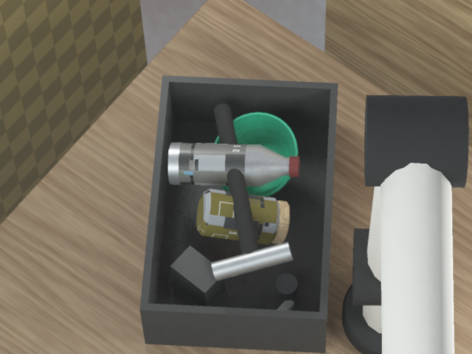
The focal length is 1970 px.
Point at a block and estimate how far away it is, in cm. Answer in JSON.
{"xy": [196, 277], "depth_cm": 282.3}
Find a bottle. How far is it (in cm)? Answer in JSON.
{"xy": [225, 158], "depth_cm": 282.3}
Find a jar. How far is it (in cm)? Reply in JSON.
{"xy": [223, 220], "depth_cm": 278.0}
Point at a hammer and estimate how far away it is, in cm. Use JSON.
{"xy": [243, 216], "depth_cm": 276.3}
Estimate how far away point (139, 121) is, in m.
3.016
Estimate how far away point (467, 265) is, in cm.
288.9
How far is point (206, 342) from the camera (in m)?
2.822
